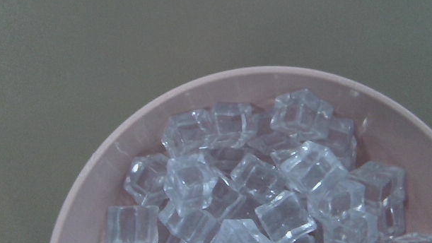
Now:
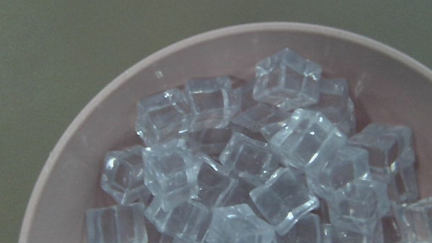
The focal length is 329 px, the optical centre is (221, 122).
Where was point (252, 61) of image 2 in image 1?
[273, 94]
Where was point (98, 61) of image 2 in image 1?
[128, 69]
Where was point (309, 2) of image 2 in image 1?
[327, 40]
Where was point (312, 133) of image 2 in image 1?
[318, 163]
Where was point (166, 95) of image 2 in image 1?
[193, 114]
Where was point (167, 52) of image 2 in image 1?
[202, 80]
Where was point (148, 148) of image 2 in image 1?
[173, 159]
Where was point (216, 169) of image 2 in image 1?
[228, 184]
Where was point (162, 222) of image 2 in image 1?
[174, 226]
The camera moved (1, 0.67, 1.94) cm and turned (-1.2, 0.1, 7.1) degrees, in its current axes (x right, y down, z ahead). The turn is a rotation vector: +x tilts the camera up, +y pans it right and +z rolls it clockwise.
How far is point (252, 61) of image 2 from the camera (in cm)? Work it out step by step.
In image 1: (273, 94)
Lens distortion: small
Corrected for the turn = (273, 94) rotated by (1.2, -0.1, -7.1) degrees = (268, 81)
Disparity in y = 81 - 61 = 20 px
Pixels from centre = 81 - 122 = -41 px
Depth = (focal length · move down - pixels from centre · move ahead) / disparity = (329 · 0.67 - (-41) · 1.94) / 20 = (220.43 - (-79.54)) / 20 = 299.97 / 20 = 15.0 cm
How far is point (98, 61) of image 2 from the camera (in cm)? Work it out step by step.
In image 1: (128, 69)
Lens distortion: small
Corrected for the turn = (128, 69) rotated by (1.2, -0.1, -7.1) degrees = (121, 74)
Disparity in x = 121 - 98 = 23 px
Pixels from centre = 121 - 221 = -100 px
Depth = (focal length · move right - pixels from centre · move ahead) / disparity = (329 · 1 - (-100) · 1.94) / 23 = (329 - (-194)) / 23 = 523 / 23 = 22.7 cm
